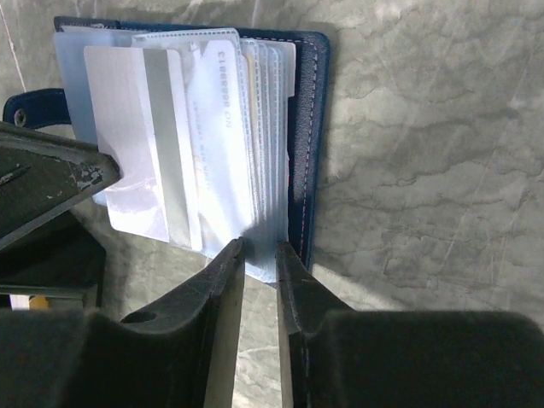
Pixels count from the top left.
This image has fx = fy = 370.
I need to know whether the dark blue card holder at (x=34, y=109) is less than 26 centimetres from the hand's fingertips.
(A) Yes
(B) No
A
